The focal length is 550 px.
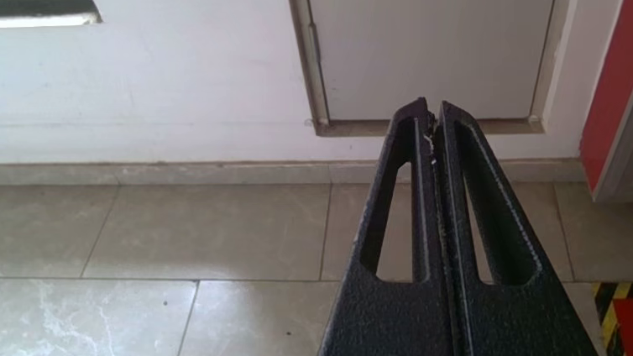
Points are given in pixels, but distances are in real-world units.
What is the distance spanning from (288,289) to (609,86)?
0.846 metres

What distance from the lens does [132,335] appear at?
1.323 metres

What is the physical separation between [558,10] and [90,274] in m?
1.252

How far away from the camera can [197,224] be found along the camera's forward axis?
1.483 m

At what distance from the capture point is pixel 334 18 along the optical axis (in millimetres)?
1140

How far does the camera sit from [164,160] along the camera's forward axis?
1.525 meters

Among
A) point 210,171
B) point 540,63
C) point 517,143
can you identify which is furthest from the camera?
point 210,171

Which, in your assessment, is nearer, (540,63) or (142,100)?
(540,63)

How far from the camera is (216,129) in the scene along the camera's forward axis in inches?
55.28

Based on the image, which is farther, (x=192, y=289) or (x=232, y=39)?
(x=192, y=289)

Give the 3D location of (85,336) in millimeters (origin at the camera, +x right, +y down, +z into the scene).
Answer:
(-519, 356, 1342)

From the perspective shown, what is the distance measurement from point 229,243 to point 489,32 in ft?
2.658

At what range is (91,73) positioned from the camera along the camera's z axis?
1.303 meters

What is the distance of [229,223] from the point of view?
4.816 feet

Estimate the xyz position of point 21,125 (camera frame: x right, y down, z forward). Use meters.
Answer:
(-0.740, -0.137, 1.477)

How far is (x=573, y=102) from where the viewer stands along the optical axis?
1192 millimetres

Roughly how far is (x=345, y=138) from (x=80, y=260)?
0.731 metres

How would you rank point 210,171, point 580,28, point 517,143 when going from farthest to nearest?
point 210,171, point 517,143, point 580,28

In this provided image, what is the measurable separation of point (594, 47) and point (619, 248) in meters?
0.501

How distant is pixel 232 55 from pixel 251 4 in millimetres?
144

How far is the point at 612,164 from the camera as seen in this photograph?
1.082 metres

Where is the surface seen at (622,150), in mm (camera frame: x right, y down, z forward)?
(619, -54, 1046)

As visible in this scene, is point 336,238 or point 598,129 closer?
point 598,129
